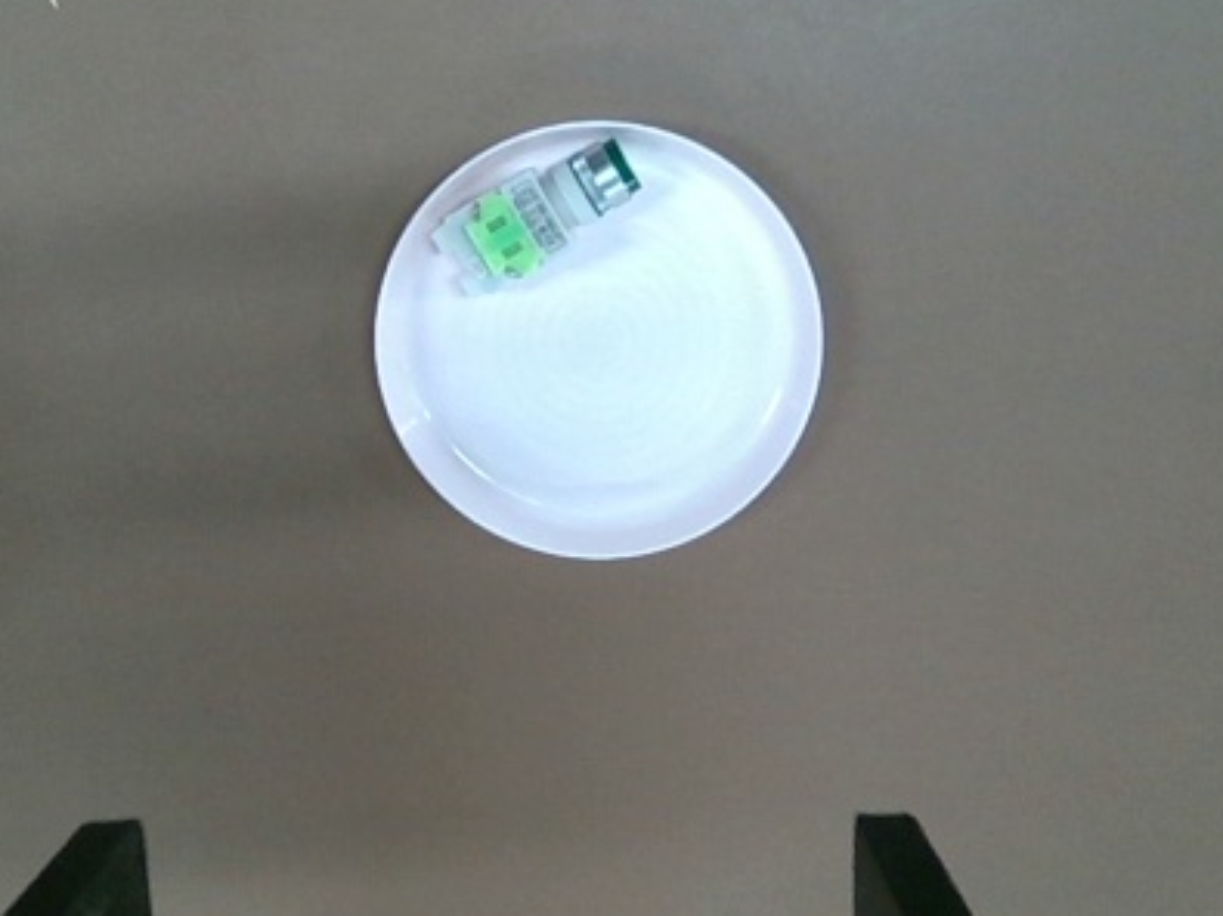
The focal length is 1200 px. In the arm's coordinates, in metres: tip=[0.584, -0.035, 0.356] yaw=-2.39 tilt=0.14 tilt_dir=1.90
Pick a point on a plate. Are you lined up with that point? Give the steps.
Plate: pixel (605, 406)
Going straight down, the gripper lands at: (593, 343)
Gap right in the image ~ 0.004 m
Gap up in the image ~ -0.028 m
Image right, in the arm's axes = (cos(yaw), sin(yaw)) = (cos(-2.39), sin(-2.39)) = (-0.731, -0.683)
Image up, in the arm's axes = (-sin(yaw), cos(yaw)) = (0.683, -0.731)
Move = gap right * image right + gap up * image up = 0.004 * (-0.731, -0.683) + (-0.028) * (0.683, -0.731) = (-0.022, 0.018) m
Goal = tip + move = (0.584, -0.035) + (-0.022, 0.018) = (0.562, -0.017) m
Distance to move = sqrt((-0.022)**2 + 0.018**2) = 0.028 m
Lined up (within 0.02 m)? 0.028 >= 0.02, so no
